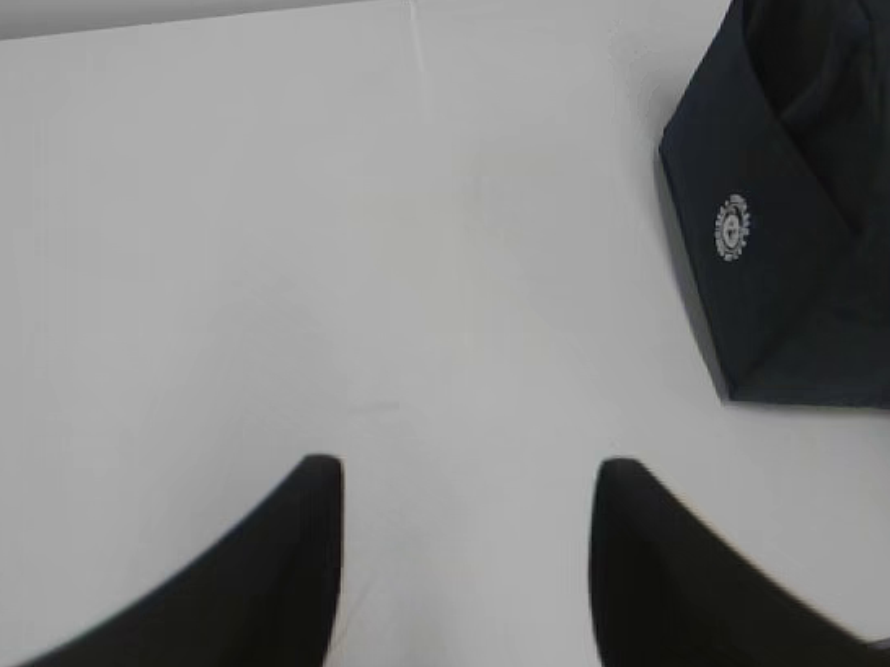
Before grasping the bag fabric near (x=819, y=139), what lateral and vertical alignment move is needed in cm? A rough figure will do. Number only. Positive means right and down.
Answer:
[16, -1]
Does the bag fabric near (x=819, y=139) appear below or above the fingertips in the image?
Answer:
above
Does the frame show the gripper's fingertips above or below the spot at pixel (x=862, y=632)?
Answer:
above
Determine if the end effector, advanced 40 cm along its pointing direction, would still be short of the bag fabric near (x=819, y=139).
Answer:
no
